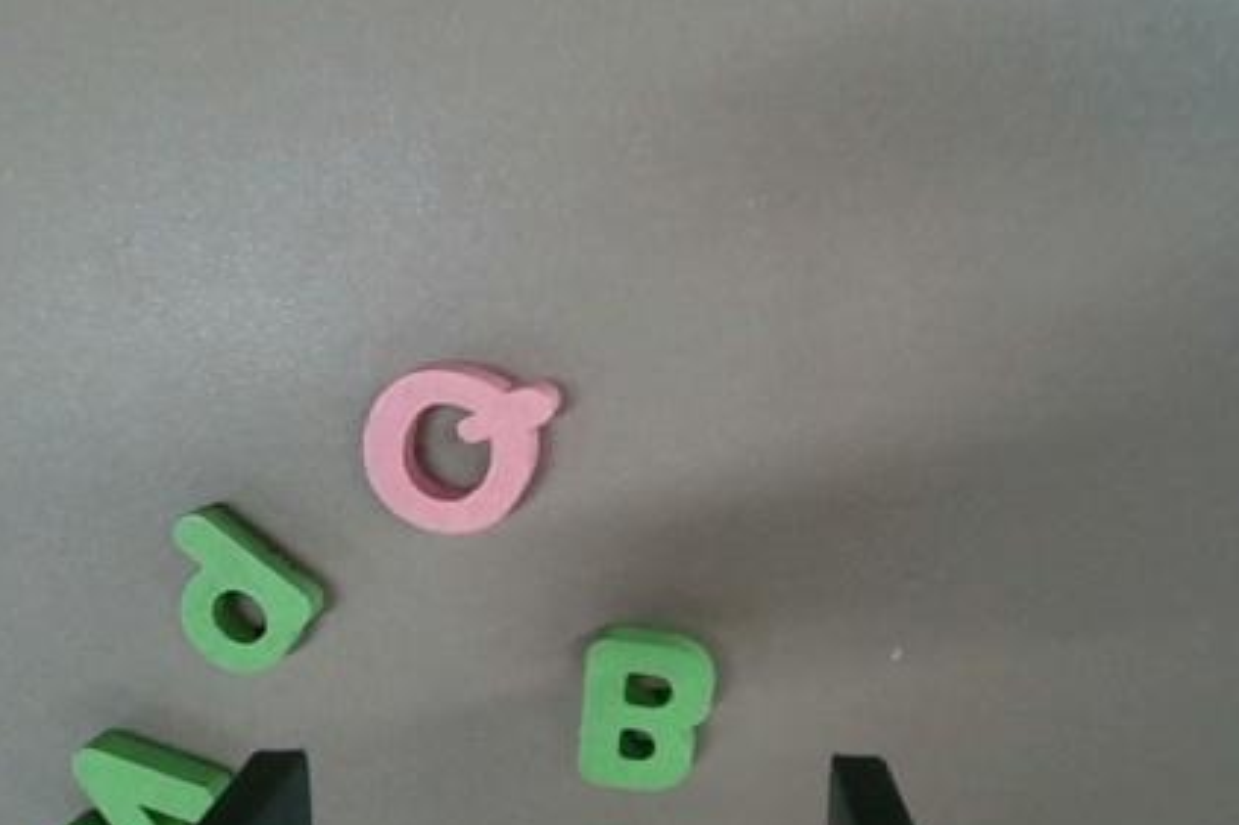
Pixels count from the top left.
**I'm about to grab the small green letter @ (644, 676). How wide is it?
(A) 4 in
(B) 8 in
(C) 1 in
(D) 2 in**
C

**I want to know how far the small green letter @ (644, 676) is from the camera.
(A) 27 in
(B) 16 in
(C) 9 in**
C

